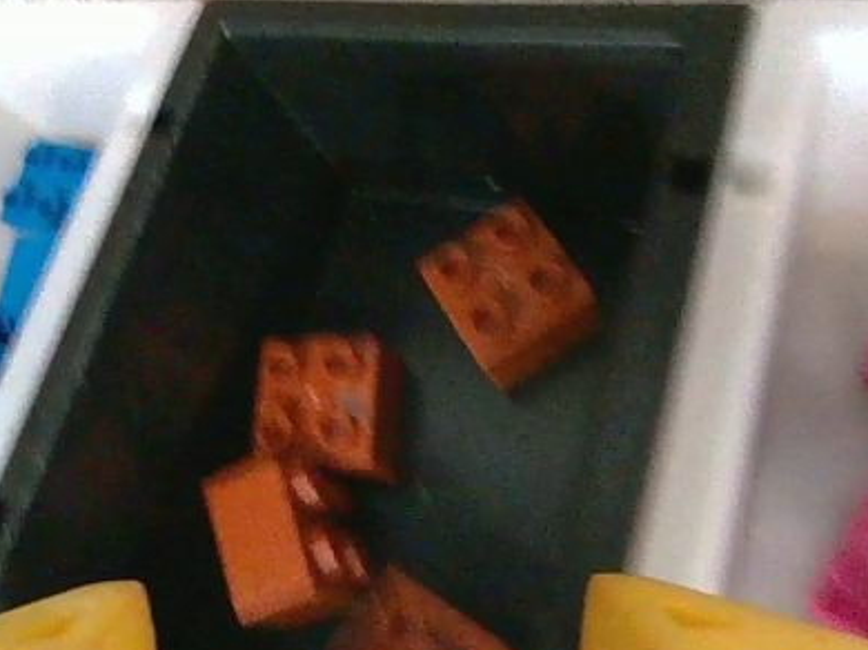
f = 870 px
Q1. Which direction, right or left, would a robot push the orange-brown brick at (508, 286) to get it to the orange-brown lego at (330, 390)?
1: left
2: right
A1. 1: left

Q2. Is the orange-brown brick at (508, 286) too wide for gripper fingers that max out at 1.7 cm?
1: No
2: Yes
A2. 2: Yes

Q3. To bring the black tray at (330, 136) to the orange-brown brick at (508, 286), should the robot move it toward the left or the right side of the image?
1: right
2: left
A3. 1: right

